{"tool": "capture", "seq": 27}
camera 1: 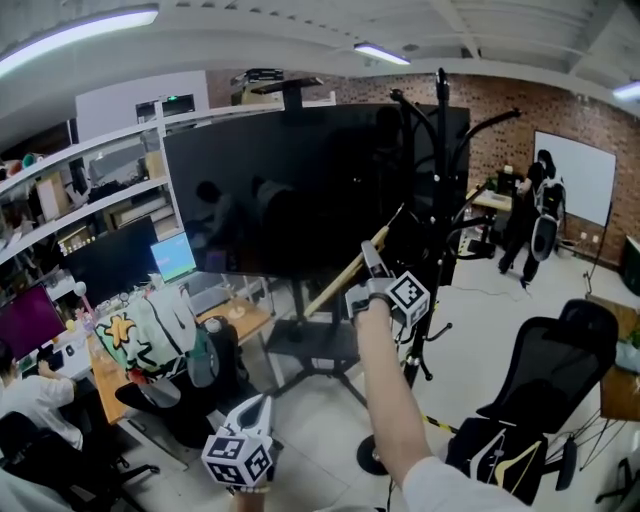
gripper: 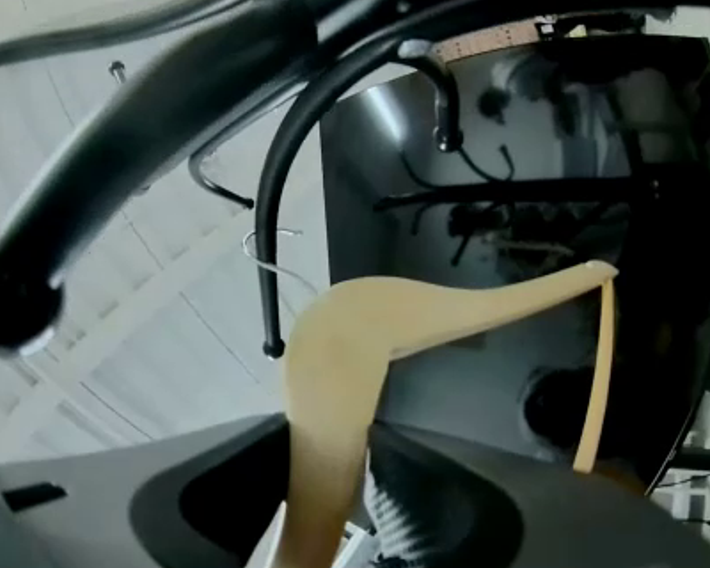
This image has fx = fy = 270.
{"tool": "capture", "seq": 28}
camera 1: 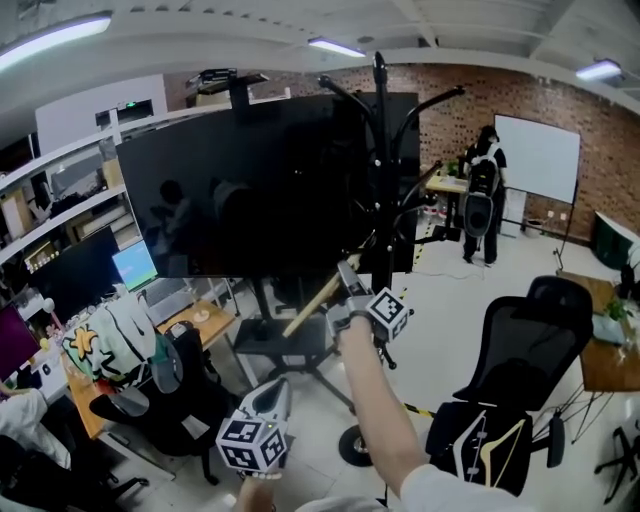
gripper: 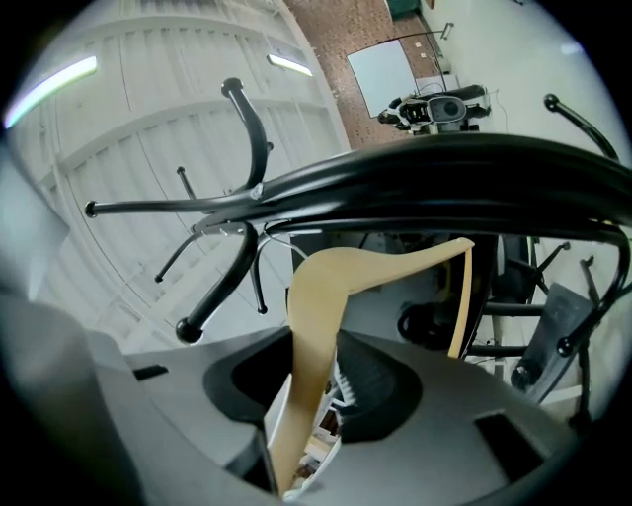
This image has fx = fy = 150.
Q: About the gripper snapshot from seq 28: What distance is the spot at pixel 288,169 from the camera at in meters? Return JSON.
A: {"value_m": 2.275}
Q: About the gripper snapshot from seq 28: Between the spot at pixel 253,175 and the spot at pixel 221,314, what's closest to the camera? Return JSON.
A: {"value": "spot at pixel 253,175"}
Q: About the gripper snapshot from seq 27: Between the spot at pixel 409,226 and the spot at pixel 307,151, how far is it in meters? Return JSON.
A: {"value_m": 2.052}
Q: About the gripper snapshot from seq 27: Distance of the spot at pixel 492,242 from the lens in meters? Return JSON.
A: {"value_m": 0.339}
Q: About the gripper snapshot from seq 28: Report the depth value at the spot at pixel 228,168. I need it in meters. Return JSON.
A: {"value_m": 1.492}
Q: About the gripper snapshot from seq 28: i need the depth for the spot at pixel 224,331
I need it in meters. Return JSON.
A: {"value_m": 1.506}
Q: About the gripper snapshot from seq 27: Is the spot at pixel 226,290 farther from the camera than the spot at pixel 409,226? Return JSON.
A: {"value": true}
